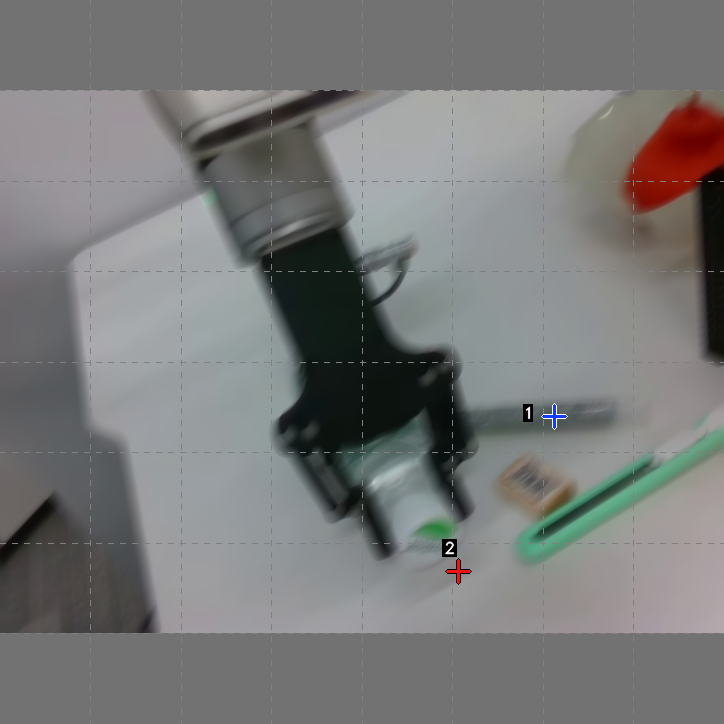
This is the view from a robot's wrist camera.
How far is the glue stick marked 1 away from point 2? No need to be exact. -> 10 cm.
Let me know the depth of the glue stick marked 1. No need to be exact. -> 38 cm.
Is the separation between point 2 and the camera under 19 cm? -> No.
